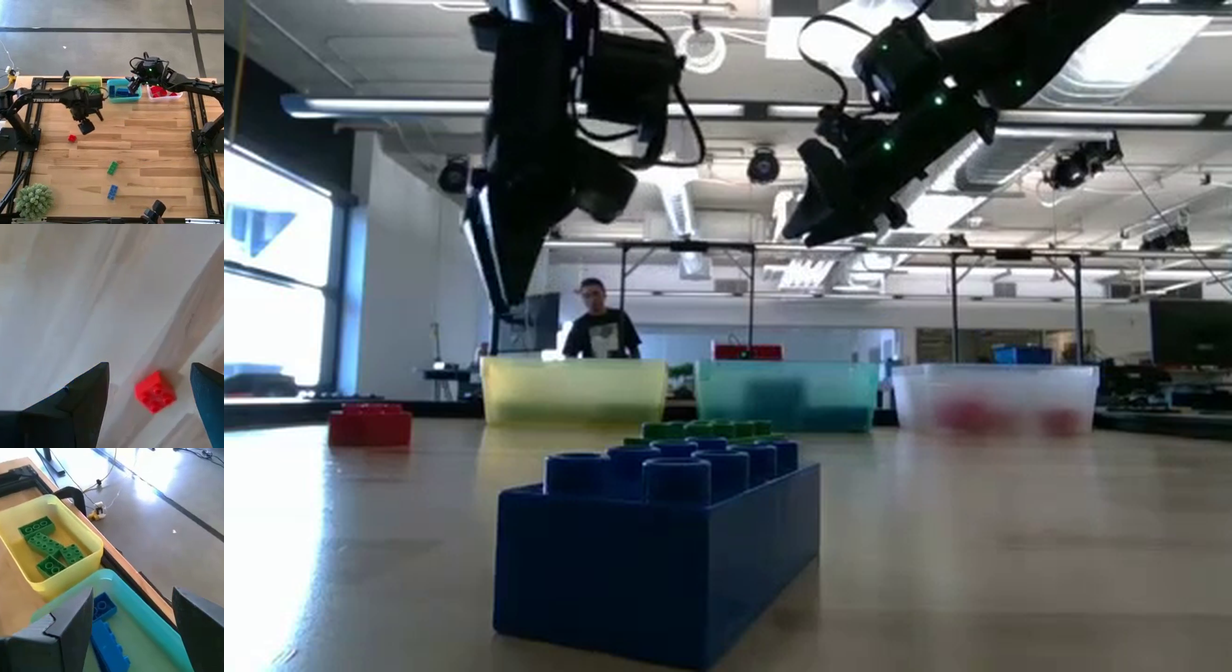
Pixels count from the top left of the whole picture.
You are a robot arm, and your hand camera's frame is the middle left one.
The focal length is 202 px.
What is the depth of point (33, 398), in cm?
22.3
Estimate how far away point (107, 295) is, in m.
0.183
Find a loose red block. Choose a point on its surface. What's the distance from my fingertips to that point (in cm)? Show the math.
Where the fingertips would meet: at (154, 373), depth: about 11.0 cm
Loose red block: at (155, 391), depth: about 20.1 cm
Forward = object depth - fingertip depth = 20.1 - 11.0 = 9.1 cm
Right of the fingertips: about 1.0 cm
Down from the fingertips: about 3.4 cm
Total distance = sqrt(forward^2 + right^2 + down^2) = sqrt(9.1^2 + 1.0^2 + 3.4^2) = 9.8 cm
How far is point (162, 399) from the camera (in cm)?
20.7
